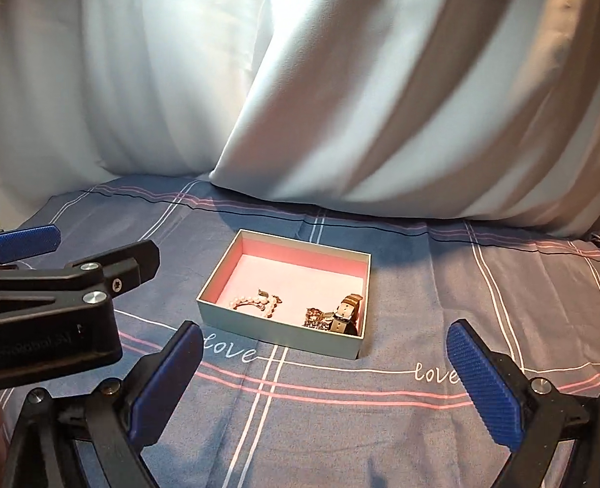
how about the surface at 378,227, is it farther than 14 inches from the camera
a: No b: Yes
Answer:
b
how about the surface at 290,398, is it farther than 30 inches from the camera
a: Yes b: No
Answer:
b
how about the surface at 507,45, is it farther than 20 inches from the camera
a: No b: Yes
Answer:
a
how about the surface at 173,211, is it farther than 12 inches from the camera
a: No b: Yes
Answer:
b
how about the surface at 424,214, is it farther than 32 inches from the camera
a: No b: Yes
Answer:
a
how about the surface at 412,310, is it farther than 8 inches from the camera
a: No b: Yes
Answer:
b
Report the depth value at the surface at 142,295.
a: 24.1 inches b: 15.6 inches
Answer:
b
